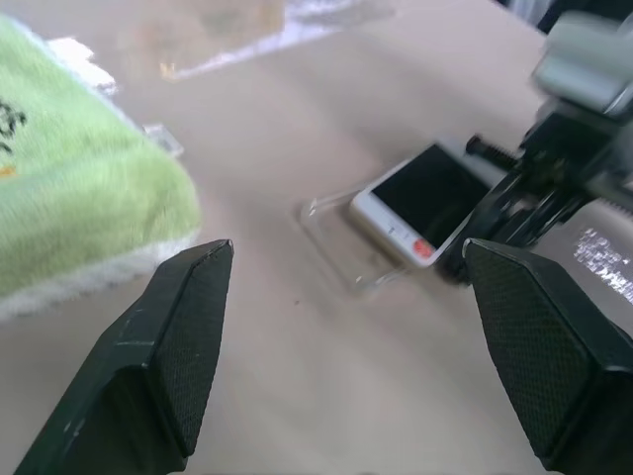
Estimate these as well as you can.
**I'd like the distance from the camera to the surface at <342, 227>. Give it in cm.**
The depth is 22.4 cm.

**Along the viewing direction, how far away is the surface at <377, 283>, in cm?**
Maybe 20.7 cm.

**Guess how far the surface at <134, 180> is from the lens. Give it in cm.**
That's 16.1 cm.

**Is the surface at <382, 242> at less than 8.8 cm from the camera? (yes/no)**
No.

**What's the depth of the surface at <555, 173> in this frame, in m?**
I'd say 0.207 m.

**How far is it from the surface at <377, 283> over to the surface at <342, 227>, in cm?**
Approximately 3.9 cm.

